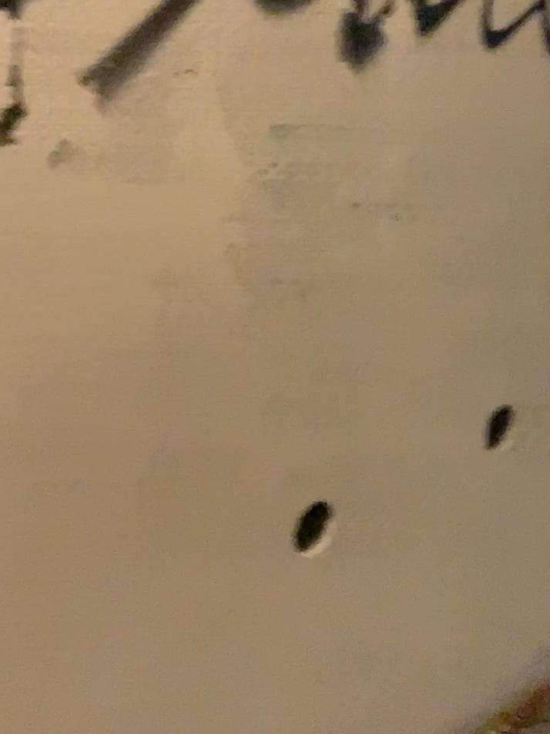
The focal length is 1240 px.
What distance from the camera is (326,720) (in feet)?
5.82

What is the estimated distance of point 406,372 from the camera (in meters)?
1.68

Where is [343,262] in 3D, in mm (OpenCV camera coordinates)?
(84, -130, 1521)

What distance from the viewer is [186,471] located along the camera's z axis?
1433 millimetres

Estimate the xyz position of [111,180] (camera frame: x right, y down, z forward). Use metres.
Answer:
(-0.16, -0.19, 1.23)

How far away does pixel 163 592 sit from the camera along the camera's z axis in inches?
57.6

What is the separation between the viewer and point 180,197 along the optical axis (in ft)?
4.27

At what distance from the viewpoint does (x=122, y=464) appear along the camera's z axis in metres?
1.36

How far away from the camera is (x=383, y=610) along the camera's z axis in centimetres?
181

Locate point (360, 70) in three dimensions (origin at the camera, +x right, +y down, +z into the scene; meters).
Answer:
(0.10, -0.35, 1.44)

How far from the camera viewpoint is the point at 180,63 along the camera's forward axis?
1.24m

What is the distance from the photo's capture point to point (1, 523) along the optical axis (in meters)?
1.26
